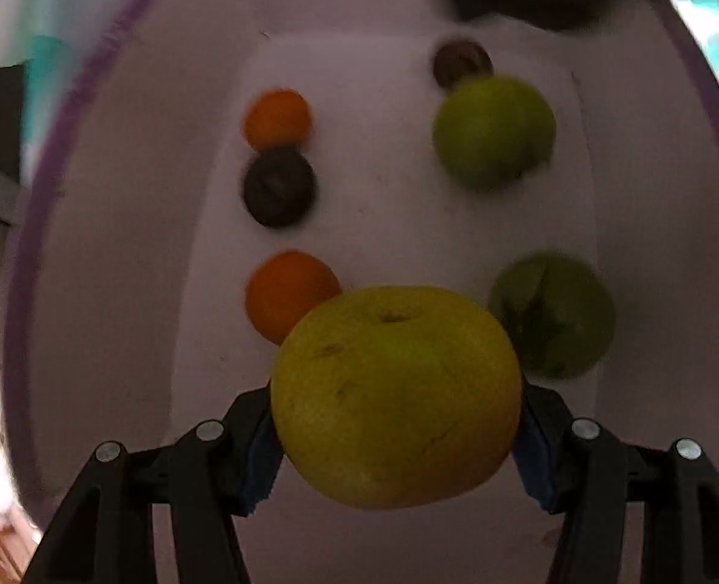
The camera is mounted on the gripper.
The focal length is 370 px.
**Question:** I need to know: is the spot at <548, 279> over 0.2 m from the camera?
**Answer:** Nope.

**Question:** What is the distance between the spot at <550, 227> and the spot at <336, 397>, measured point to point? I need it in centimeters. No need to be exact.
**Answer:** Straight line: 17 cm.

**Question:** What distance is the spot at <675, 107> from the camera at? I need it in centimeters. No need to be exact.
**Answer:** That's 11 cm.

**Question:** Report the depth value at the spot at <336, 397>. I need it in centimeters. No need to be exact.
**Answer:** 7 cm, roughly.

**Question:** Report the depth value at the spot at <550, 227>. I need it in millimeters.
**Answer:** Roughly 188 mm.

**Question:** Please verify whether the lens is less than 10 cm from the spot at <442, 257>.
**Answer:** Nope.

